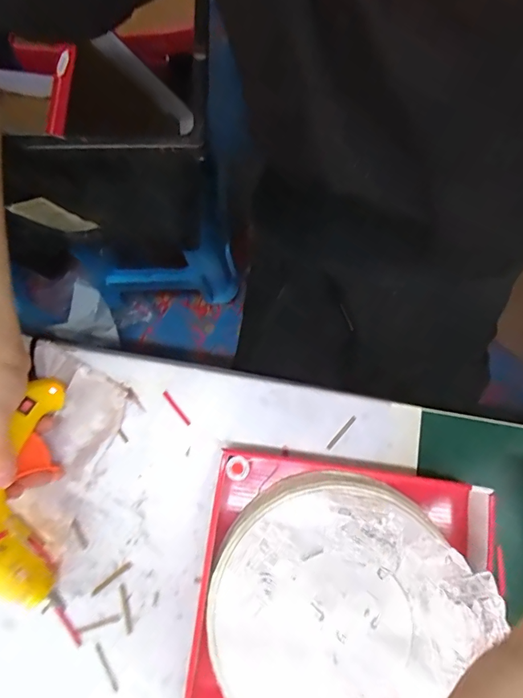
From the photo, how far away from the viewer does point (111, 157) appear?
371 millimetres

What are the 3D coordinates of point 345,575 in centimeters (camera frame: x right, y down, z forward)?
(6.7, 17.9, 31.9)

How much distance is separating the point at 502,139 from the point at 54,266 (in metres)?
1.047

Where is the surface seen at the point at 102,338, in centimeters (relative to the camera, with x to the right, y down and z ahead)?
(-41.9, -2.8, 106.1)

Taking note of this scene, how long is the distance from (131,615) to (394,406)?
0.307m

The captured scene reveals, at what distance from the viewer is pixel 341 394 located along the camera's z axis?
394mm

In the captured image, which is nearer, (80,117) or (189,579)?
(189,579)

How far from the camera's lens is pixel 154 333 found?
1137 mm

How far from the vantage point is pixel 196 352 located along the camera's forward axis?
1.160 metres

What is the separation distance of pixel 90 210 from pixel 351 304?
0.350 m

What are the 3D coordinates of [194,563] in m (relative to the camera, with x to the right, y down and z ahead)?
(-0.061, 0.194, 0.364)

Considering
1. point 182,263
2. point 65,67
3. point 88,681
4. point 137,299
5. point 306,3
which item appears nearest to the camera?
point 306,3

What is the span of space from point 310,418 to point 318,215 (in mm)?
225

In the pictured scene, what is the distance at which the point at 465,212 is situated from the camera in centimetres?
43.8

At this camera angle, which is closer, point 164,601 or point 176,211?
point 164,601

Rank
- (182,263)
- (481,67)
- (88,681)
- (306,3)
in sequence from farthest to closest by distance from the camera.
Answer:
1. (182,263)
2. (481,67)
3. (88,681)
4. (306,3)

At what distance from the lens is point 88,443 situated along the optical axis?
1.266 ft

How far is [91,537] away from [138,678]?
4.88 inches

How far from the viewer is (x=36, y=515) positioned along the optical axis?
0.363 metres

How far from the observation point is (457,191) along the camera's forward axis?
1.425 feet

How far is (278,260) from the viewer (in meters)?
0.457

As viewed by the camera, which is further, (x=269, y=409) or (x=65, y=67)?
(x=65, y=67)

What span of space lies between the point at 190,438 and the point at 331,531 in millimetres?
152
